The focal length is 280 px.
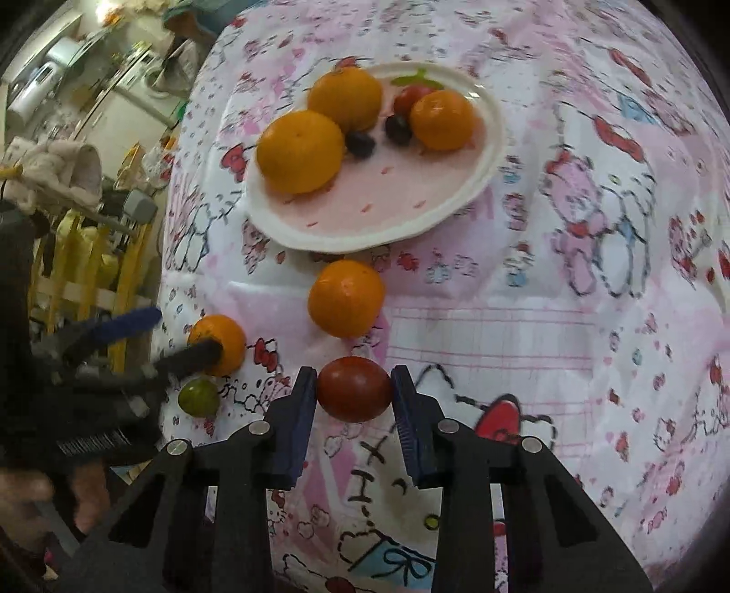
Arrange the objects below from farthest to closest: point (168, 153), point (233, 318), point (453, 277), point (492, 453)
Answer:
point (168, 153)
point (233, 318)
point (453, 277)
point (492, 453)

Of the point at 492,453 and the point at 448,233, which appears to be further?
the point at 448,233

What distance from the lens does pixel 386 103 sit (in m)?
0.195

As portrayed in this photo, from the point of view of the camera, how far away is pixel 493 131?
5.35 inches

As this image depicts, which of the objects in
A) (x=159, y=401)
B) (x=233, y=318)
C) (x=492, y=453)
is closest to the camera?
(x=492, y=453)

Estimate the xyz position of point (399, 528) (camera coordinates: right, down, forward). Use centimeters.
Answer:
(2.3, 11.1, 10.5)

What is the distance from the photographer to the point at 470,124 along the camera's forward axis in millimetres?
142

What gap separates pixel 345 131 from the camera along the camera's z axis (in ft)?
0.622

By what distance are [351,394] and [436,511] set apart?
7.4 centimetres

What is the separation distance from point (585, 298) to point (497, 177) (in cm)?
9.1

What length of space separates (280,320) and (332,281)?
64 mm

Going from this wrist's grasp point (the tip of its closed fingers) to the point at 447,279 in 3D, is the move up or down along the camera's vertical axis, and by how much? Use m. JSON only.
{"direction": "up", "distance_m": 0.049}

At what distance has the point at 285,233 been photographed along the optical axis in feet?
0.563

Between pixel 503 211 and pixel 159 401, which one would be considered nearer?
pixel 159 401

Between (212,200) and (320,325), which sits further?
(212,200)

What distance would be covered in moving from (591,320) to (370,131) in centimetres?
20.5

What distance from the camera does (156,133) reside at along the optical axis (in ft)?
5.550

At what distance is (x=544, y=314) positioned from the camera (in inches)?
4.63

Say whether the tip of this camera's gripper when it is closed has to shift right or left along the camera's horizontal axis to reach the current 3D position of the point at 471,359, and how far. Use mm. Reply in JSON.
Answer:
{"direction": "right", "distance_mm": 58}

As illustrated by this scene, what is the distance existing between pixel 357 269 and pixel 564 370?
12.0cm

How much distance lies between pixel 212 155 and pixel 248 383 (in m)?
0.227

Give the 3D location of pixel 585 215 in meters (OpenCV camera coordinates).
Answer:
(0.123, -0.047, 0.107)

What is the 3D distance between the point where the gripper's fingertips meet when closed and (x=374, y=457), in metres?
0.044

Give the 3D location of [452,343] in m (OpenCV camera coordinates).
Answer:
(0.051, 0.020, 0.138)

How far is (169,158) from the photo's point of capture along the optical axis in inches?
54.81

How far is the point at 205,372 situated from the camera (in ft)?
0.564

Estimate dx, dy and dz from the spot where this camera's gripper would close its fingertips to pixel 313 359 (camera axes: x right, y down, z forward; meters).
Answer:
(-0.026, -0.002, 0.042)
